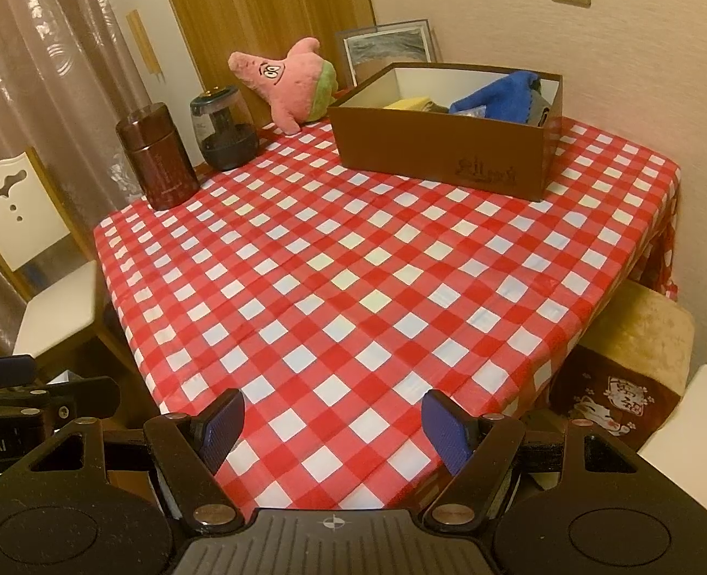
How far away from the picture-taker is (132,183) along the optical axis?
1498mm

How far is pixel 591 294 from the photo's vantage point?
1.300ft

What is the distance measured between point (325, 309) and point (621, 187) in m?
0.479

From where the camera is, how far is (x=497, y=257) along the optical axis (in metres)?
0.466

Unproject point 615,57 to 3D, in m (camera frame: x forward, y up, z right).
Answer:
(0.521, 0.408, 0.466)

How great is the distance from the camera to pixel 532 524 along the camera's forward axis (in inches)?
2.02

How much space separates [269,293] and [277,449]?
0.691 ft

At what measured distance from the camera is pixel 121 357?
3.950ft

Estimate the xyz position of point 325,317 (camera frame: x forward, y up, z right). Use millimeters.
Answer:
(454, -33, -32)

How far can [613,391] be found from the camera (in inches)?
22.78

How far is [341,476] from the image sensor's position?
31.6cm

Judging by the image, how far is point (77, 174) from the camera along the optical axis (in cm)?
130.5

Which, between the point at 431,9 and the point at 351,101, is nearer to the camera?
the point at 351,101

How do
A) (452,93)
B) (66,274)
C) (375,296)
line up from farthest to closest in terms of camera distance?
1. (66,274)
2. (452,93)
3. (375,296)

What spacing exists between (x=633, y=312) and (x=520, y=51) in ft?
1.798

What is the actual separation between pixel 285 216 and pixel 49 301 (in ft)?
3.924

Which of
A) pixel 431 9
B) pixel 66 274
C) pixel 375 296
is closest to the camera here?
pixel 375 296

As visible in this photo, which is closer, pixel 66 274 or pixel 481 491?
pixel 481 491

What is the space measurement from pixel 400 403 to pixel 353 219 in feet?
0.984

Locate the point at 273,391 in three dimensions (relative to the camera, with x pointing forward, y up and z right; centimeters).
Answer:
(39.2, -10.4, -7.9)

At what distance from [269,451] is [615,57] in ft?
2.615

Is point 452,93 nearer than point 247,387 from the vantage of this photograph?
No

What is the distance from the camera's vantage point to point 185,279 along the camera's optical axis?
0.553m
